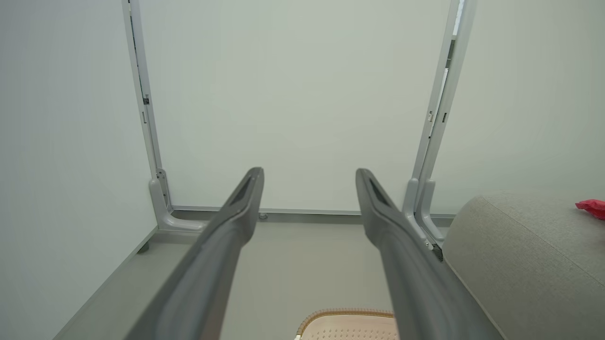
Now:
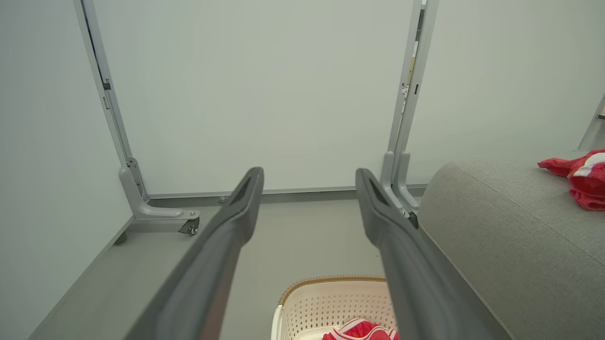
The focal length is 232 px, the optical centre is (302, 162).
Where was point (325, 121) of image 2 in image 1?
[349, 144]
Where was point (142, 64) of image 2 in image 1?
[179, 83]
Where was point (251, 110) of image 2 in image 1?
[277, 130]
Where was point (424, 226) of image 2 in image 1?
[449, 261]
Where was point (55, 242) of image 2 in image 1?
[84, 248]
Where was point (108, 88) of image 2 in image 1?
[147, 102]
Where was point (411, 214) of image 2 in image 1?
[435, 246]
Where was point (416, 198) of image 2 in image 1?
[441, 228]
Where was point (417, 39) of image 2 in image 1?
[447, 67]
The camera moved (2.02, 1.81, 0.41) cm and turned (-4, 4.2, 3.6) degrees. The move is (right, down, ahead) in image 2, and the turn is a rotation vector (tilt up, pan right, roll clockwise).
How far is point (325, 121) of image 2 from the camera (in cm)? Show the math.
In image 1: (349, 144)
Lens distortion: small
Without the rotation = (349, 144) rotated by (4, -4.2, -3.6) degrees = (330, 126)
Shift in x = 330 - 325 = 5 px, too small to triangulate
Depth ≈ 83.3 cm
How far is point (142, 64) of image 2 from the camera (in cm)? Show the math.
In image 1: (179, 83)
Lens distortion: small
Without the rotation = (179, 83) rotated by (4, -4.2, -3.6) degrees = (147, 70)
Shift in y = 70 - 64 = 6 px, too small to triangulate
Depth ≈ 68.2 cm
